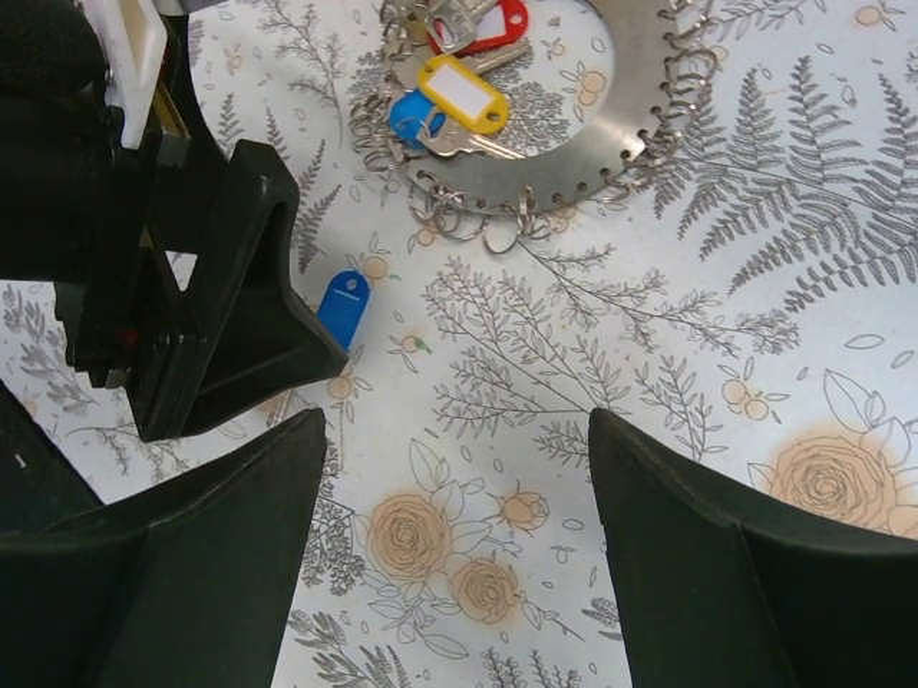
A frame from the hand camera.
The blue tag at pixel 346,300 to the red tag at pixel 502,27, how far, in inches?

6 in

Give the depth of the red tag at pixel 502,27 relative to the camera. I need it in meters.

0.27 m

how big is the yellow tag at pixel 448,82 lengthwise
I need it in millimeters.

50 mm

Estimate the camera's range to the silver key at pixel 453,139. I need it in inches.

10 in

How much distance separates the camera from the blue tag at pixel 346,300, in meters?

0.28 m

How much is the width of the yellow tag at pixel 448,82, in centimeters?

2 cm

